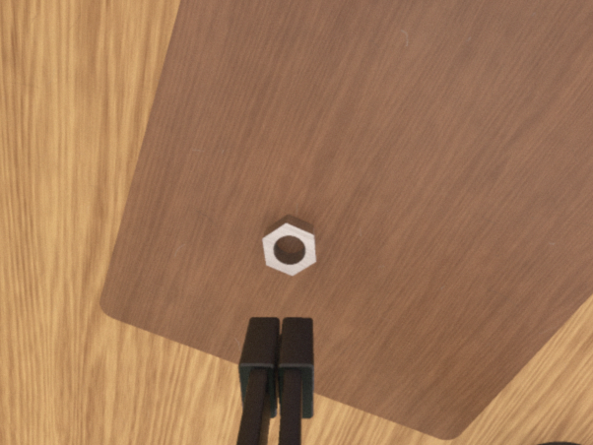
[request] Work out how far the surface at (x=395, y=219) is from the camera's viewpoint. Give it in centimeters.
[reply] 22.2 cm, roughly.
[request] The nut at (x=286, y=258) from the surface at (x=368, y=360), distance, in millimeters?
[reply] I get 113 mm.
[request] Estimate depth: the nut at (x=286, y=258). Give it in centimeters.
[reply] 22.6 cm.
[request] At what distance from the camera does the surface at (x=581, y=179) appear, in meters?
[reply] 0.206 m.
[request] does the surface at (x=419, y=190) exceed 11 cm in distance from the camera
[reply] yes
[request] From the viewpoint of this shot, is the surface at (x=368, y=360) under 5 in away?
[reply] no
